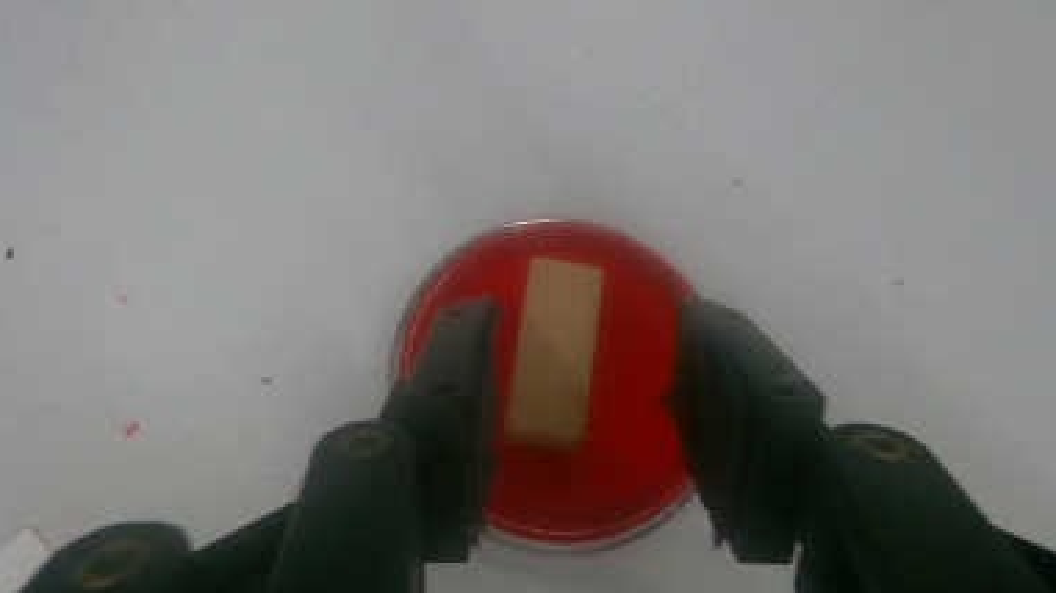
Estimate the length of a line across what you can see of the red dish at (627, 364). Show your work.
True span ≈ 7.5 cm
Opposite edges: (540, 220), (544, 541)
Span in the image = √((544 − 540)² + (541 − 220)²) = 321 px
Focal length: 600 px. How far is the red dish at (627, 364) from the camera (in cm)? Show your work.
Depth = focal length × true span ÷ span in the image = 600 × 7.5 ÷ 321 = 14.0 cm
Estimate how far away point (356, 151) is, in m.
0.17
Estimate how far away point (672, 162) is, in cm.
17.3
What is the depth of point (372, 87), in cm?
17.2
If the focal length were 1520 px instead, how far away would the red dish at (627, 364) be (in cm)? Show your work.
Depth = focal length × true span ÷ span in the image = 1520 × 7.5 ÷ 321 = 35.5 cm
